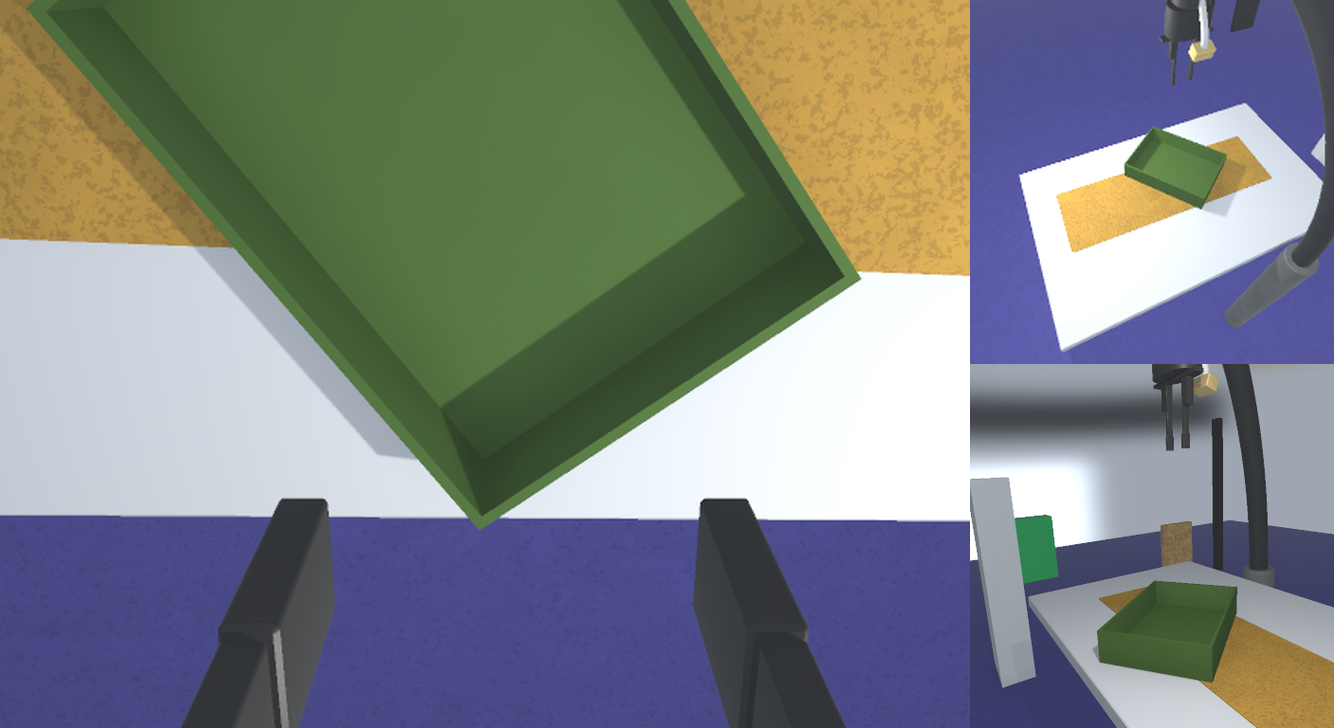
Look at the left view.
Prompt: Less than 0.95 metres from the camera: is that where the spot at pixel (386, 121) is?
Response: yes

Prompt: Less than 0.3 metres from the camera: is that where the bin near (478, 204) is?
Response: no

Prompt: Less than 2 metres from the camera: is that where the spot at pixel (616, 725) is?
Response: yes

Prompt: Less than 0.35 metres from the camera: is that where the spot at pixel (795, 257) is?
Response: no

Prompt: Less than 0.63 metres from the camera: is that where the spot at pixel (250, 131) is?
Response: yes

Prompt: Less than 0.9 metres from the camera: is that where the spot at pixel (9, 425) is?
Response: yes

